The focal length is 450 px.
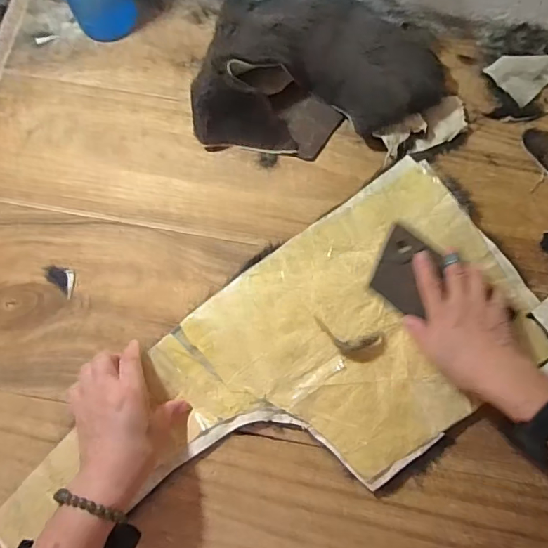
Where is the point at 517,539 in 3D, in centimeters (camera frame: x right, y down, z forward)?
(25.1, 27.3, 41.1)

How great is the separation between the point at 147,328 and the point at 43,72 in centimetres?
39.3

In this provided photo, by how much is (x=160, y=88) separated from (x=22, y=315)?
343 millimetres

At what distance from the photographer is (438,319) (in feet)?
1.518

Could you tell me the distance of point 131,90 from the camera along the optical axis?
0.659 meters

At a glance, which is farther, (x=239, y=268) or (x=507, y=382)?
(x=239, y=268)

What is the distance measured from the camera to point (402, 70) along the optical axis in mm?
567

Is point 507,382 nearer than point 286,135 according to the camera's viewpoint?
Yes

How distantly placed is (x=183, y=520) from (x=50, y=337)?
0.263 metres

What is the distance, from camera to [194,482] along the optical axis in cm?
46.7

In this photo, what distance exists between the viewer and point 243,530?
44.8 cm

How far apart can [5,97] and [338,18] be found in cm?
45.1

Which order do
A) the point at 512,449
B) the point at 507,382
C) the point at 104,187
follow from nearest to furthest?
the point at 507,382 < the point at 512,449 < the point at 104,187

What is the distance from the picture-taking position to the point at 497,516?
1.382ft

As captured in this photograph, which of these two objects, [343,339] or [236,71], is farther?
[236,71]

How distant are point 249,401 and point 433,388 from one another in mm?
204

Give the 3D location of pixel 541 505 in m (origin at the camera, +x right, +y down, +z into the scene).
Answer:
(0.282, 0.244, 0.423)

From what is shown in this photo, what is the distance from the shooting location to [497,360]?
0.400 m

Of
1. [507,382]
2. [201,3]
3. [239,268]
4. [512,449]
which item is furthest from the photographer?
[201,3]

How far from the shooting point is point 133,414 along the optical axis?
0.416m

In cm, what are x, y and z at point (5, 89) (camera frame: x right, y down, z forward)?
(-35.4, -23.9, 68.0)

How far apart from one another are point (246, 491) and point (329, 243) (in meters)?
0.297

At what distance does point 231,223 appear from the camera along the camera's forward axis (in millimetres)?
579
